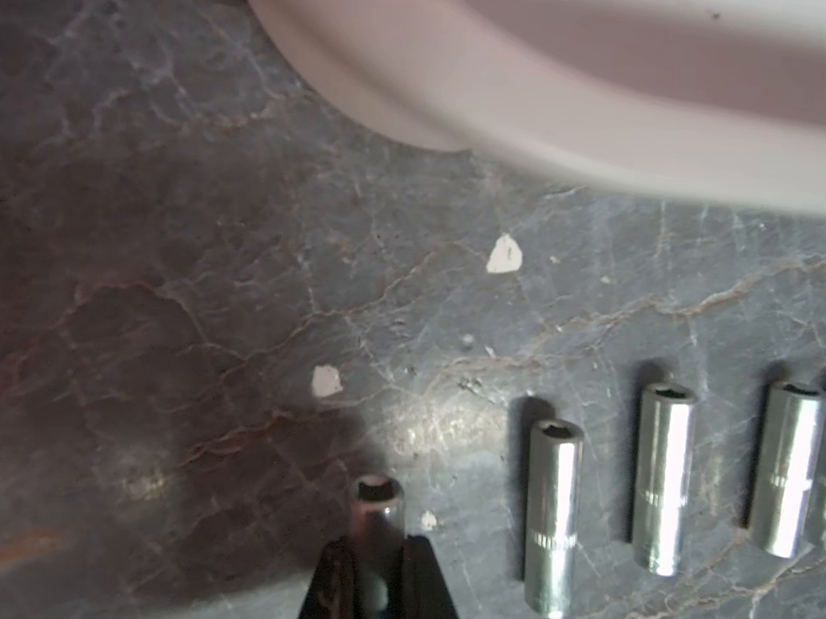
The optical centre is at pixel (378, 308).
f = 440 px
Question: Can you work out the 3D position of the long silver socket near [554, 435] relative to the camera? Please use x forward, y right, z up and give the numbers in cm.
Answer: (10.5, 4.2, -2.8)

